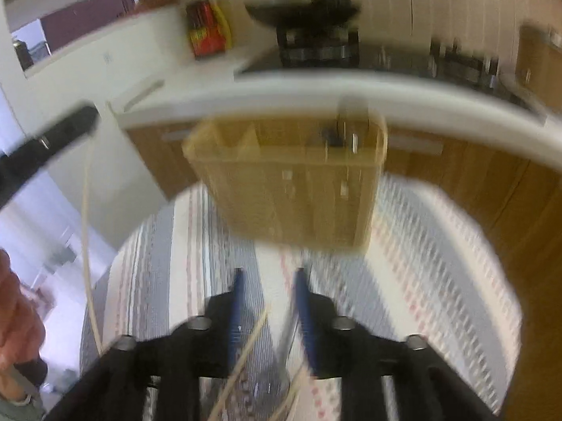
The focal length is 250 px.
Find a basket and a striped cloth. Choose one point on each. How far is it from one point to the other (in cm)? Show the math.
Basket: pixel (277, 185), depth ≈ 21.7 cm
Striped cloth: pixel (430, 276), depth ≈ 23.2 cm
Offset in the image plane ≈ 20.2 cm
Depth offset = 23.2 − 21.7 = 1.5 cm
Total distance = √(offset in the image plane² + depth offset²) = √(20.2² + 1.5²) = 20.3 cm
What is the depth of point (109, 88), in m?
0.486
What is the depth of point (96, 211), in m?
0.531
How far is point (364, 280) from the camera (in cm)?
25.2
